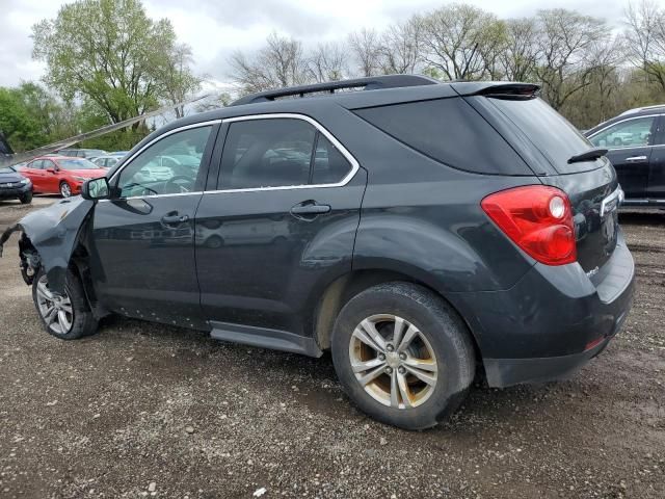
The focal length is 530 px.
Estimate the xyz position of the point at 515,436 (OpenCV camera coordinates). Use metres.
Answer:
(0.94, 0.95, 2.70)

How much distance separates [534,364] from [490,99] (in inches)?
51.0

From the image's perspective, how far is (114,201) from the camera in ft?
12.3

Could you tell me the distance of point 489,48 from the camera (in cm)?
4628

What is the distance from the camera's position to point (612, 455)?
2498 mm

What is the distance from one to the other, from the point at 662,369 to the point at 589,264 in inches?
52.5

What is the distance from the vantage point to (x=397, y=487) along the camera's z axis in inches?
92.7

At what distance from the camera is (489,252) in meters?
2.36

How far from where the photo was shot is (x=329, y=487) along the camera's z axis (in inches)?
93.7

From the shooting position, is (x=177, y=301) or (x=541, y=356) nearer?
(x=541, y=356)

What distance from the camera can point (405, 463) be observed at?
251 centimetres

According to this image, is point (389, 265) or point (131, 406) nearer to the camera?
point (389, 265)

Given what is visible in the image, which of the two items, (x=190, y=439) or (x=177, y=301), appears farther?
(x=177, y=301)

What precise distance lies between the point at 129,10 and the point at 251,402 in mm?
53391

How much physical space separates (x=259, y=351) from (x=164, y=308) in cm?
75

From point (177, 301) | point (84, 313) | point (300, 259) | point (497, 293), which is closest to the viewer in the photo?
point (497, 293)

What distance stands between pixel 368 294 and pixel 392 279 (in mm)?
150

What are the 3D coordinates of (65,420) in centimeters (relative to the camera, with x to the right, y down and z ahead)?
(-153, 98, 303)

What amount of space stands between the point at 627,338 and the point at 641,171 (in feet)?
16.3

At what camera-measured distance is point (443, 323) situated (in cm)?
250

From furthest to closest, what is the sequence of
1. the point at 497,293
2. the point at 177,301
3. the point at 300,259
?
the point at 177,301 → the point at 300,259 → the point at 497,293

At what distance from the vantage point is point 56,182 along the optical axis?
1772 cm

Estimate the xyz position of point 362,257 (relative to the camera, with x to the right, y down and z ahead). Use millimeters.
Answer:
(148, 39, 2643)
